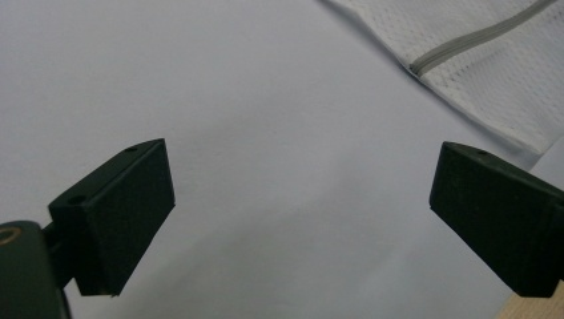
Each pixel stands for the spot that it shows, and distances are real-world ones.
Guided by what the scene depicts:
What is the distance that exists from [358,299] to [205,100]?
0.14 meters

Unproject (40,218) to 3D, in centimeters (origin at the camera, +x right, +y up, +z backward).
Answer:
(-10.9, -2.7, -12.9)

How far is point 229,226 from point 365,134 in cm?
9.6

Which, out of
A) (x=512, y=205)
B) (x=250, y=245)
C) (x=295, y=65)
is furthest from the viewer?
(x=295, y=65)

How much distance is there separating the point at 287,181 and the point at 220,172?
0.04 meters

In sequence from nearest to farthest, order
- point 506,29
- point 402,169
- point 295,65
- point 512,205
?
point 512,205
point 402,169
point 295,65
point 506,29

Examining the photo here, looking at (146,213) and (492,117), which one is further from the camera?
(492,117)

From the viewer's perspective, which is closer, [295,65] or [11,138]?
[11,138]

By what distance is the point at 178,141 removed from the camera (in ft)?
0.52

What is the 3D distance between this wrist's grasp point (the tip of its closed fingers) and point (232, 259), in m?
0.06

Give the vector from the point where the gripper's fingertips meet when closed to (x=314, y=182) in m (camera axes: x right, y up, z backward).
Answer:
(0.007, -0.010, -0.041)

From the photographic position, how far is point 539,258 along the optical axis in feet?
0.21

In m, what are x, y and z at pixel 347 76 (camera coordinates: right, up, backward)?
(0.046, 0.058, -0.200)

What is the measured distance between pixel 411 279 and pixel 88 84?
0.21 meters

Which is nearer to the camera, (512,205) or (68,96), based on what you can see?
(512,205)

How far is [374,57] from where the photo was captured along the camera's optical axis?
215 mm

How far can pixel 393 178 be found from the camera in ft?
0.52

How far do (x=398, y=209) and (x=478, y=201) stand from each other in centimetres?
7.4

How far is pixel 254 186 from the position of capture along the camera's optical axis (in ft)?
0.48

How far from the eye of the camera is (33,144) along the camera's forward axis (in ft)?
0.49

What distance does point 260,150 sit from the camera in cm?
16.0

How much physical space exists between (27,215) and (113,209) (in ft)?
0.32

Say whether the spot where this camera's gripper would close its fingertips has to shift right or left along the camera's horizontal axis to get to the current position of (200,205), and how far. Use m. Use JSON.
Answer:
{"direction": "left", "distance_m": 0.049}

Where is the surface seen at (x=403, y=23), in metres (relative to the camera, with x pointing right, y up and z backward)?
(0.101, 0.114, -0.239)

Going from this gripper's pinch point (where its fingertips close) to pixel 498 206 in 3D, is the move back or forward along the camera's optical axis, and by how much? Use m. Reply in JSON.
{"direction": "back", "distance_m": 0.040}

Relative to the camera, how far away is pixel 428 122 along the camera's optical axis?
0.605 ft

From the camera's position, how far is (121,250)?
0.07m
